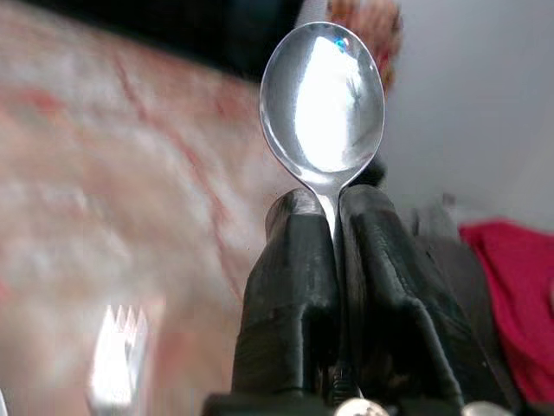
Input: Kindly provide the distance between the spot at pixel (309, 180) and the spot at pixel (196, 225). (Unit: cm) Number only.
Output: 23.6
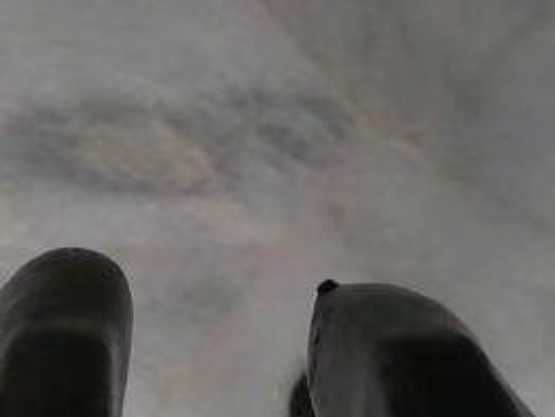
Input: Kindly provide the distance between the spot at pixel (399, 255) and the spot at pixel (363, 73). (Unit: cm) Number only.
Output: 14.1
